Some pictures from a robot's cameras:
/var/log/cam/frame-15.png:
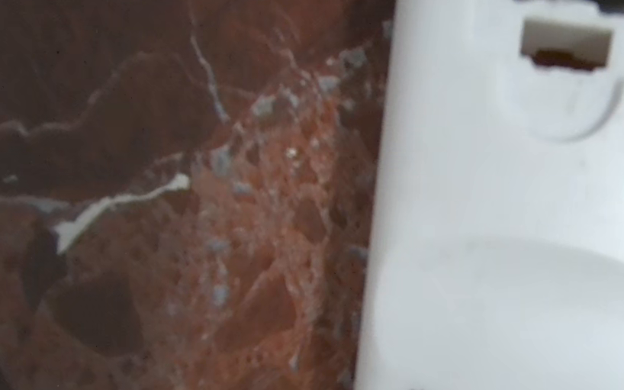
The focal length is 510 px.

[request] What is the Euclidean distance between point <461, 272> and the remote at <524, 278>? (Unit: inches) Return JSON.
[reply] {"result_in": 0.3}
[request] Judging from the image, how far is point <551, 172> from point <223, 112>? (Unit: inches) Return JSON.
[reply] {"result_in": 2.3}
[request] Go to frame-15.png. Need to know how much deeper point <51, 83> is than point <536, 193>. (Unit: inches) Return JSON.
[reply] {"result_in": 1.8}
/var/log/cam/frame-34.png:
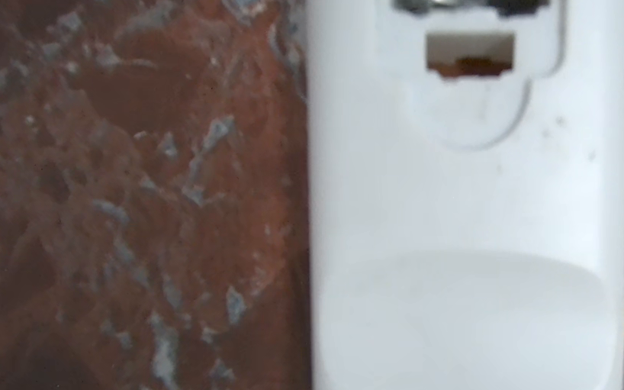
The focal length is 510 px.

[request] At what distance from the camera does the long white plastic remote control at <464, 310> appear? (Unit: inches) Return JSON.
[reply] {"result_in": 2.7}
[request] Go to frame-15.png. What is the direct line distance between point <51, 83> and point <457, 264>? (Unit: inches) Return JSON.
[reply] {"result_in": 3.1}
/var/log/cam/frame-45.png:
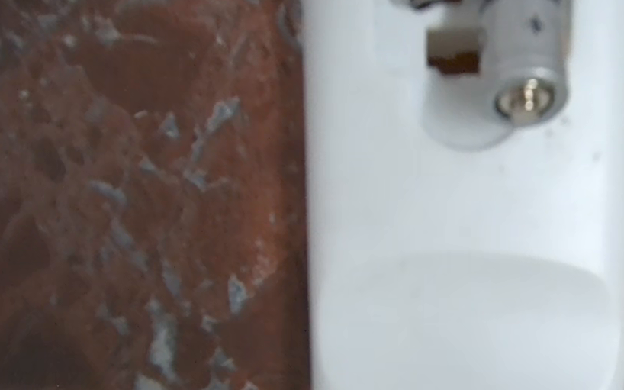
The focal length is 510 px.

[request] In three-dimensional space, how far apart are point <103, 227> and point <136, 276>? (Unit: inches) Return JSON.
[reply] {"result_in": 0.4}
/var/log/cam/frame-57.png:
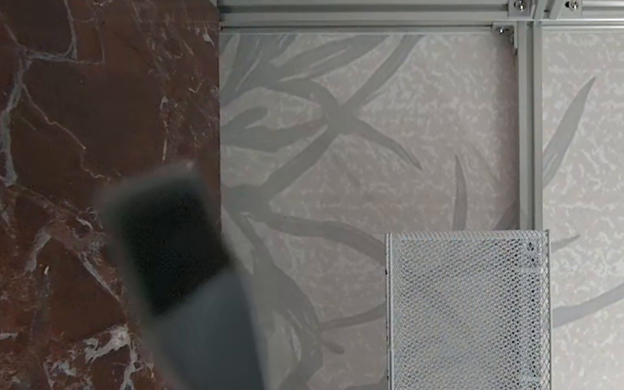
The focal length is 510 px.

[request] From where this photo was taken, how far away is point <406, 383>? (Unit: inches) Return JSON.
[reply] {"result_in": 23.5}
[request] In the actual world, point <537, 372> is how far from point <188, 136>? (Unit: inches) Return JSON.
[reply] {"result_in": 17.8}
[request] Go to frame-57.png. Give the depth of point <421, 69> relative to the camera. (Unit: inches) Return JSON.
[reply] {"result_in": 26.8}
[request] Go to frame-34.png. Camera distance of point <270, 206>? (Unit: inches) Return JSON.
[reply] {"result_in": 4.0}
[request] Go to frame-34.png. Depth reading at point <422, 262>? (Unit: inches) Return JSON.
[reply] {"result_in": 2.8}
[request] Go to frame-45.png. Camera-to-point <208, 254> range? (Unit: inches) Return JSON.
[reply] {"result_in": 4.1}
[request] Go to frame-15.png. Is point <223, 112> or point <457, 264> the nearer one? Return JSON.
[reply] {"result": "point <457, 264>"}
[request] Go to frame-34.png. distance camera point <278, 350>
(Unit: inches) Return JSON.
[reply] {"result_in": 3.9}
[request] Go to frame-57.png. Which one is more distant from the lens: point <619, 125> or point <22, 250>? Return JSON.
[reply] {"result": "point <619, 125>"}
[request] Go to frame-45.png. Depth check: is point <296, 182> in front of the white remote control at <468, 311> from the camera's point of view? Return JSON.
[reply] {"result": false}
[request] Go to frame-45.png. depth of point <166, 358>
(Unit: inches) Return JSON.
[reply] {"result_in": 4.2}
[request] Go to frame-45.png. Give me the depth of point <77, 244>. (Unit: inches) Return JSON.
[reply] {"result_in": 4.4}
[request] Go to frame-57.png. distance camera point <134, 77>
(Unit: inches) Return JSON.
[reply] {"result_in": 20.5}
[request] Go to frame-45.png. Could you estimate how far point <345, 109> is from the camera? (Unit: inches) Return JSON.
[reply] {"result_in": 3.0}
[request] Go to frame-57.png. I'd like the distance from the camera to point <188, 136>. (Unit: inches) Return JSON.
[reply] {"result_in": 23.5}
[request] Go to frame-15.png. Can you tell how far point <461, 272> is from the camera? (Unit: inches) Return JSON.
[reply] {"result_in": 2.7}
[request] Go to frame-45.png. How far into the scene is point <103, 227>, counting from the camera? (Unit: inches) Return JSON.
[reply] {"result_in": 4.3}
